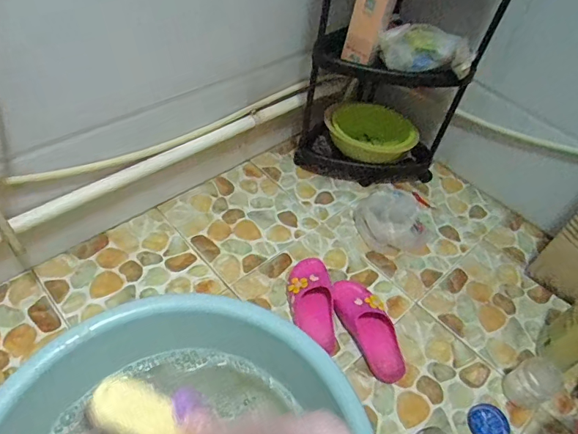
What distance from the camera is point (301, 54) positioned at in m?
1.11

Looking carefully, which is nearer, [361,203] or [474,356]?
[474,356]

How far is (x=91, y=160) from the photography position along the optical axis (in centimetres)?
97.2

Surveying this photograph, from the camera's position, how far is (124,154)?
3.348 ft

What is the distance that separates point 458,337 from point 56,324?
2.731ft

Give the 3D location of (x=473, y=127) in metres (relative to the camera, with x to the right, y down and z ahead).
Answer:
(0.494, -0.238, 1.160)

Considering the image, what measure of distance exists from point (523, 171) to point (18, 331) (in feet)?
4.03

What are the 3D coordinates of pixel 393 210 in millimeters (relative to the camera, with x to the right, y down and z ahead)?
(259, -16, 1081)

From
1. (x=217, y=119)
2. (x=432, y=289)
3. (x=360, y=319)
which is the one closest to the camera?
(x=360, y=319)

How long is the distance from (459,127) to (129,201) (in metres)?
0.94

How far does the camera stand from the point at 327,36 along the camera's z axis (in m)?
0.93

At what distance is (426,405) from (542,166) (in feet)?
2.15

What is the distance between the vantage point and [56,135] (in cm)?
90.2

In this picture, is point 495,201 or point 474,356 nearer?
point 474,356

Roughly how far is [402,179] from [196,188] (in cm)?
56.2

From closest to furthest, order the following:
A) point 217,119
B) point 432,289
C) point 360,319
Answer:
point 360,319, point 432,289, point 217,119

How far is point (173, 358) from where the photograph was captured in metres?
0.63

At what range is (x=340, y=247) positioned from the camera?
1073mm

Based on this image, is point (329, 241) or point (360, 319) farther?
point (329, 241)

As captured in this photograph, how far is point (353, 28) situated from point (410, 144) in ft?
1.23

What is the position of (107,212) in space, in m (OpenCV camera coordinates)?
(-0.492, -0.011, 1.181)

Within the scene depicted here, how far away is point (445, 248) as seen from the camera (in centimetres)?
108.5

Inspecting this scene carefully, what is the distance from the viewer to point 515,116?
3.503ft
